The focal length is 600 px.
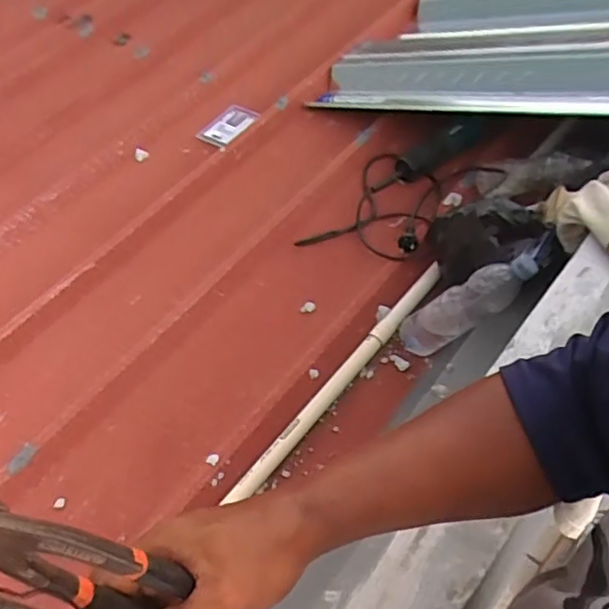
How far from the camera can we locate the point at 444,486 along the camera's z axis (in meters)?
0.364

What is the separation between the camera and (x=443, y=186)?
115.9 cm

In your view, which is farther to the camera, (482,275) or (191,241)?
(191,241)

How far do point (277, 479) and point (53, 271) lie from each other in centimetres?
74.3

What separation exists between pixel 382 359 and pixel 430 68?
23.78 inches

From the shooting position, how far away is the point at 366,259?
1.062 metres

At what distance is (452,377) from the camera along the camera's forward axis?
84.9cm

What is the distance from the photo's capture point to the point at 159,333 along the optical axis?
1.036m

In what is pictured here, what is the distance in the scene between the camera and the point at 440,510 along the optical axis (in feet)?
1.239

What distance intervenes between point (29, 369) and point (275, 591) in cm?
86.8

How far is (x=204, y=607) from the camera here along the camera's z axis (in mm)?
303

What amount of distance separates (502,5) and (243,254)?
0.730 m

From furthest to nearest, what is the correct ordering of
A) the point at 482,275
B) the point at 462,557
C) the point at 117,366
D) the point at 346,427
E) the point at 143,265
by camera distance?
the point at 143,265
the point at 117,366
the point at 346,427
the point at 482,275
the point at 462,557

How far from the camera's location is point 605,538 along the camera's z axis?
1.030 feet

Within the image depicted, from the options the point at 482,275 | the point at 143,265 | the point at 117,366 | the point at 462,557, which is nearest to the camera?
the point at 462,557

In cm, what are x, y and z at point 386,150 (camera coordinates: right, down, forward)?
(17.1, -32.1, 123.8)

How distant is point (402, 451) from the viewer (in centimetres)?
36.1

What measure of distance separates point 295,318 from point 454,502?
0.694 metres

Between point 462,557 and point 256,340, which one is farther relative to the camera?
point 256,340

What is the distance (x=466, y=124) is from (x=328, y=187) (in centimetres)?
28.8

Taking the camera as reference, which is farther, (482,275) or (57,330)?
(57,330)

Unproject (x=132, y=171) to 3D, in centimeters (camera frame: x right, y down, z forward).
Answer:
(-39.9, -30.8, 138.3)

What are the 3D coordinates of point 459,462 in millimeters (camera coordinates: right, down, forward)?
(94, 96, 359)
